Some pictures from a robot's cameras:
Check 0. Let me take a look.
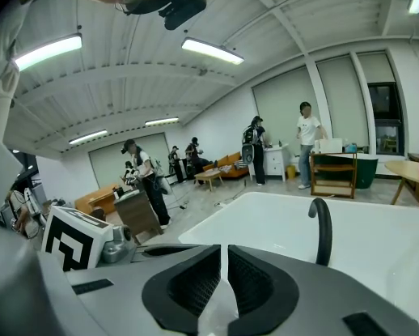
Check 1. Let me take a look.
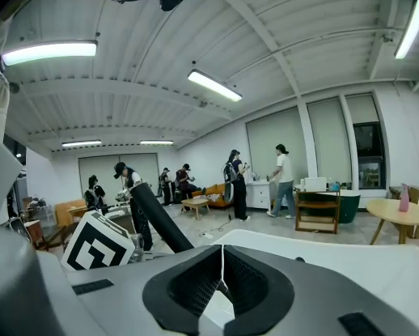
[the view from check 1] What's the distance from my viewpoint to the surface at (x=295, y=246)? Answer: 0.61 metres
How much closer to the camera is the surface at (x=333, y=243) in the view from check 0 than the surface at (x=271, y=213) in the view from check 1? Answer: 1.87 metres
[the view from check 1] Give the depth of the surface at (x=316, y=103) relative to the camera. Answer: 2.09 metres
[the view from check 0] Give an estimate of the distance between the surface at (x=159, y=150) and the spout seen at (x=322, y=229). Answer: 5.75 metres
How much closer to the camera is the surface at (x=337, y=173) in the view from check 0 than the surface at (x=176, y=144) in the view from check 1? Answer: 4.26 metres
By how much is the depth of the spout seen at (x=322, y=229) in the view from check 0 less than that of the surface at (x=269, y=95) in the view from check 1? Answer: 2.44 metres
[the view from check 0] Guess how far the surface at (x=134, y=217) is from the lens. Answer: 1.50 metres
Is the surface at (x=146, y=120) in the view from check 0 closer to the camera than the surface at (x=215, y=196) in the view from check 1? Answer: no
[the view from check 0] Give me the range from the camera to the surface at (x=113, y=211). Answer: 3.61 metres
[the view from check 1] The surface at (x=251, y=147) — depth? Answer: 3.36 metres
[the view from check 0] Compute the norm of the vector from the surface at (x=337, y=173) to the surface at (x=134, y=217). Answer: 3.19 metres
